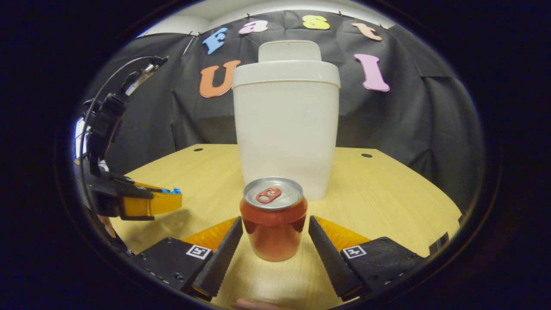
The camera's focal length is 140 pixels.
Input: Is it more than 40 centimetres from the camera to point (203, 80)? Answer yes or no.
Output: Yes.
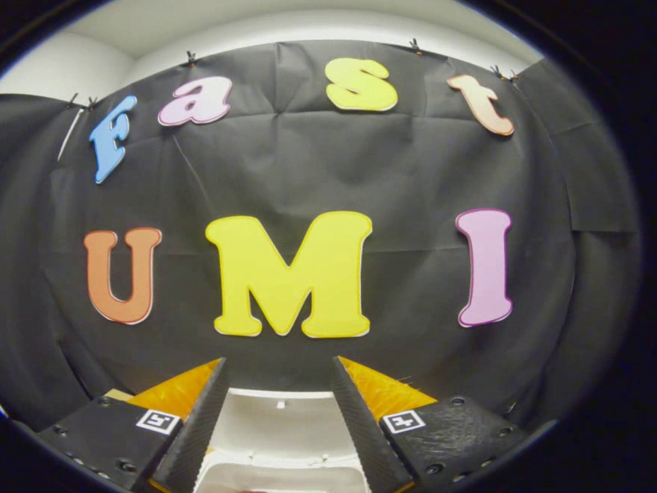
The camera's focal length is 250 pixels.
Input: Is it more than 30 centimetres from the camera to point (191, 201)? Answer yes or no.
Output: Yes.
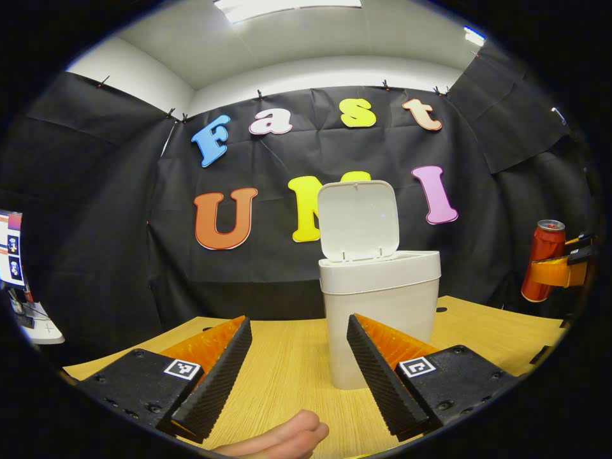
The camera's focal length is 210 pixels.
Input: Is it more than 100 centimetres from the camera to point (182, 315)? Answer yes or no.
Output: No.
